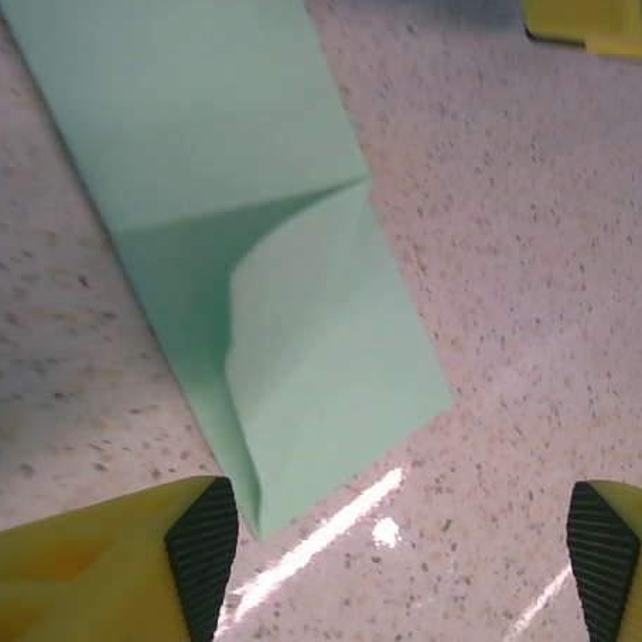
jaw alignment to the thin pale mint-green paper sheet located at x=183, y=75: Left 74 mm / up 57 mm.
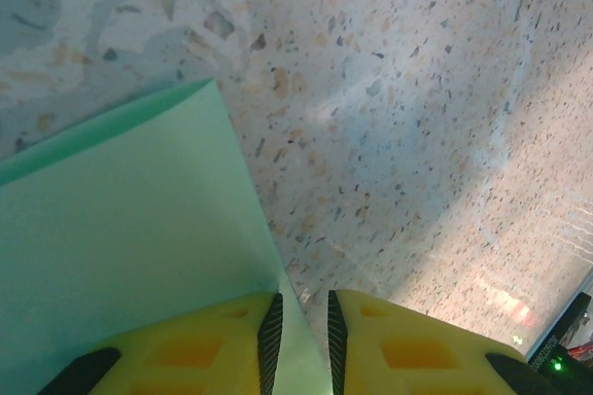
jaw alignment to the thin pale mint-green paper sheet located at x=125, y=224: Left 26 mm / up 38 mm.
